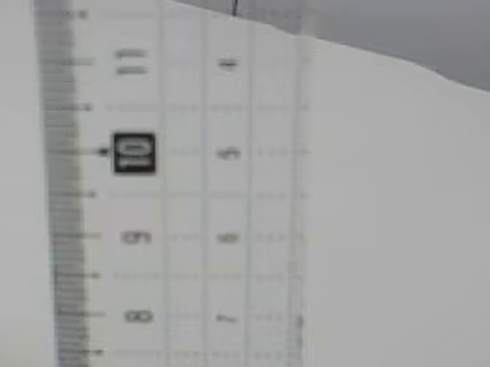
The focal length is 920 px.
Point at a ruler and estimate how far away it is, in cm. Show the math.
Position in the image: (171, 98)
Edge pixels: (55, 277), (300, 277)
Apparent size = 300 - 55 = 245 px
Actual size ~ 3.1 cm
Distance from the camera = focal length * actual size / apparent size = 920 * 3.1 / 245 = 11.6 cm
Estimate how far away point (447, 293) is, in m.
0.48
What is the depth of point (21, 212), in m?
0.52
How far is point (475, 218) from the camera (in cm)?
55.7
